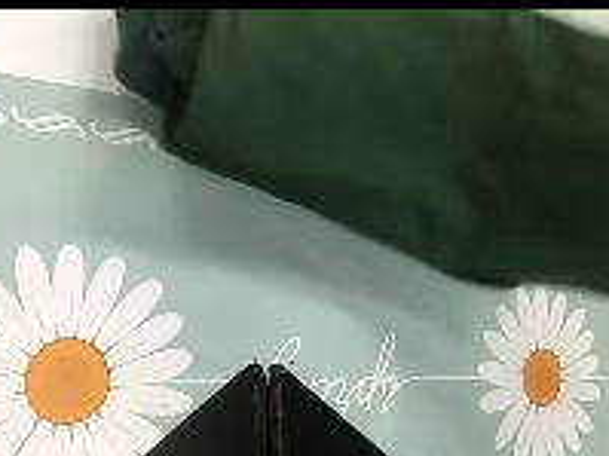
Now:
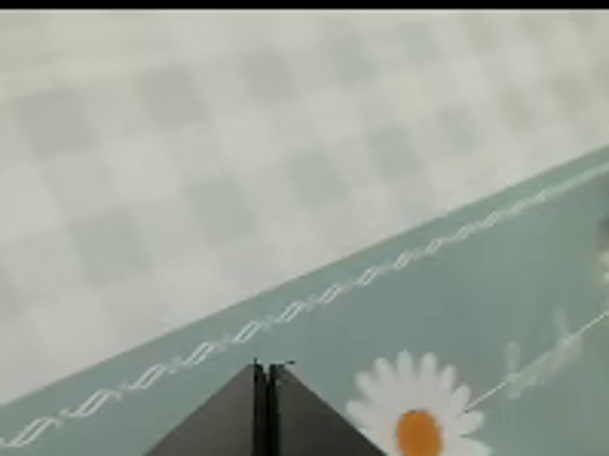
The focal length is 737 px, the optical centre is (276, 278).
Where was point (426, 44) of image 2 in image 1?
out of view
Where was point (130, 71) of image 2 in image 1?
out of view
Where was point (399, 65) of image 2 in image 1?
out of view
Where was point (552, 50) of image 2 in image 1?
out of view
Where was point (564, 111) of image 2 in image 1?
out of view
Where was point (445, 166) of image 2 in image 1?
out of view
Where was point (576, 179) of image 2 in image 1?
out of view
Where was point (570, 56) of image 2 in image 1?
out of view
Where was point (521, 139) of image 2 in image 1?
out of view
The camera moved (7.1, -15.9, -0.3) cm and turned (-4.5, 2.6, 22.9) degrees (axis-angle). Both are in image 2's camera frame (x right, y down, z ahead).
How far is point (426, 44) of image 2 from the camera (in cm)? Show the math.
In image 1: out of view, so can't triangulate
Depth by eye: about 59.5 cm
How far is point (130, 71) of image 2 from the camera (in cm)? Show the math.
In image 1: out of view, so can't triangulate
Depth by eye: about 45.2 cm
